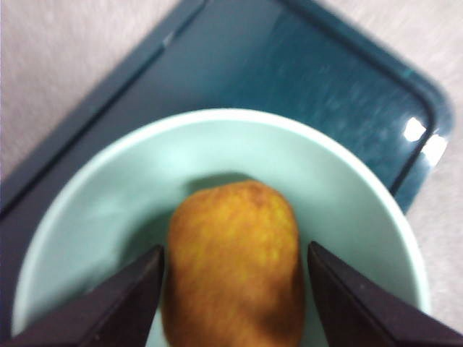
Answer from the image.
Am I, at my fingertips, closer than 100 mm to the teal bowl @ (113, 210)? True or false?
True
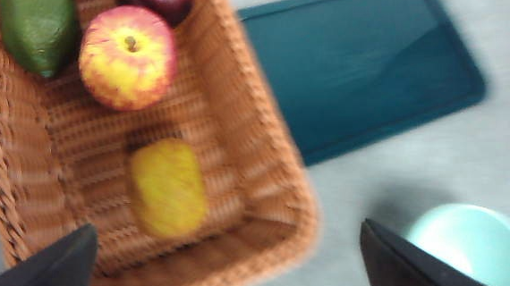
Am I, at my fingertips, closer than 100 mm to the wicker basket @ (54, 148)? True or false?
False
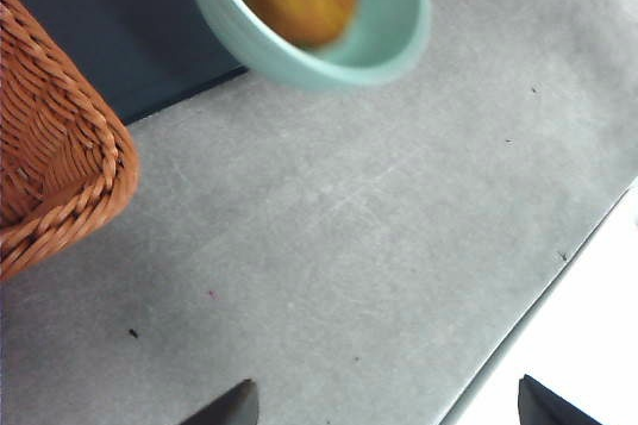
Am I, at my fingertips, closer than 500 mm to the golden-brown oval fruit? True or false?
True
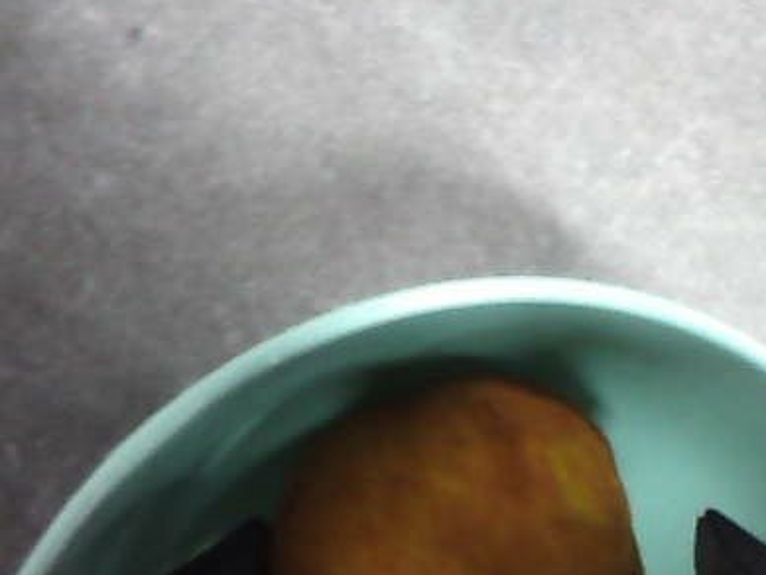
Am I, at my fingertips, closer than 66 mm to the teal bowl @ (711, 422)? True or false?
True
